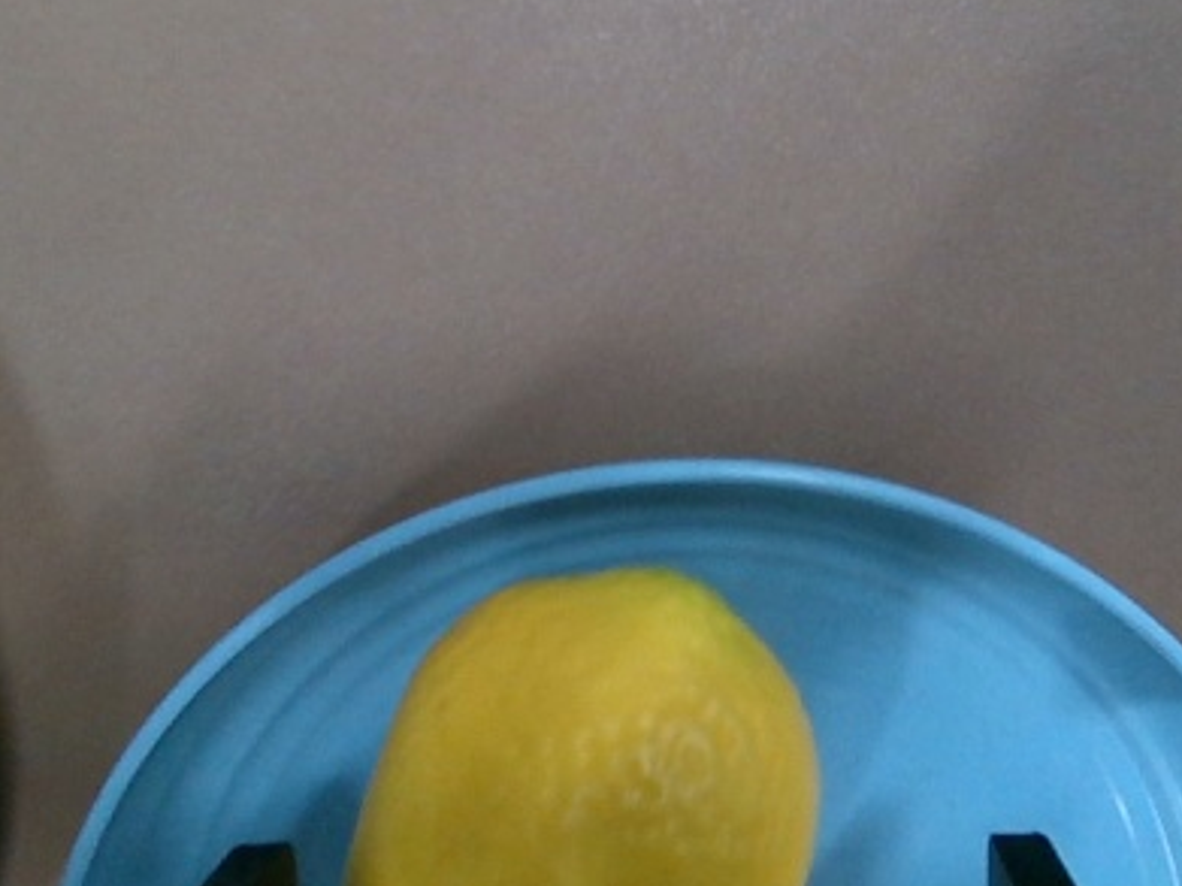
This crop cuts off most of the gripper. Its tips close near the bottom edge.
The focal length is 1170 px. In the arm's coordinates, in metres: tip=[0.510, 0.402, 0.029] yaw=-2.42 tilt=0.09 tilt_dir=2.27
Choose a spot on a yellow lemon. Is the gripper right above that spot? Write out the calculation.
Yellow lemon: pixel (572, 845)
Spot straight below the gripper: (647, 853)
Gap right in the picture ≈ -0.007 m
Gap up in the picture ≈ 0.017 m
Picture right, in the arm's axes = (cos(yaw), sin(yaw)) = (cos(-2.42), sin(-2.42)) = (-0.751, -0.661)
Picture up, in the arm's axes = (-sin(yaw), cos(yaw)) = (0.661, -0.751)
Move = gap right × picture right + gap up × picture up = -0.007 × (-0.751, -0.661) + 0.017 × (0.661, -0.751) = (0.016, -0.008) m
Target = tip + move = (0.510, 0.402) + (0.016, -0.008) = (0.526, 0.394) m
Distance to move = √(0.016² + (-0.008)²) = 0.018 m
Lined up (within 0.02 m)? 0.018 < 0.02, so yes
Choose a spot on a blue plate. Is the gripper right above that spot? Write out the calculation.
Blue plate: pixel (1080, 700)
Spot straight below the gripper: (647, 853)
Gap right in the picture ≈ 0.068 m
Gap up in the picture ≈ 0.012 m
Picture right, in the arm's axes = (cos(yaw), sin(yaw)) = (cos(-2.42), sin(-2.42)) = (-0.751, -0.661)
Picture up, in the arm's axes = (-sin(yaw), cos(yaw)) = (0.661, -0.751)
Move = gap right × picture right + gap up × picture up = 0.068 × (-0.751, -0.661) + 0.012 × (0.661, -0.751) = (-0.043, -0.054) m
Target = tip + move = (0.510, 0.402) + (-0.043, -0.054) = (0.467, 0.348) m
Distance to move = √((-0.043)² + (-0.054)²) = 0.069 m
Lined up (within 0.02 m)? 0.069 ≥ 0.02, so no
